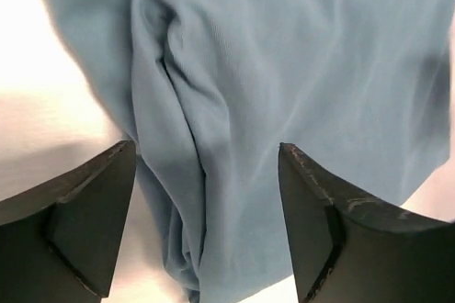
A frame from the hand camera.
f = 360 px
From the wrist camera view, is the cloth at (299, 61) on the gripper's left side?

Nope

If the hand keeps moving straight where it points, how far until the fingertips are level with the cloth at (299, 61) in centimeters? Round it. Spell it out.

Seven centimetres

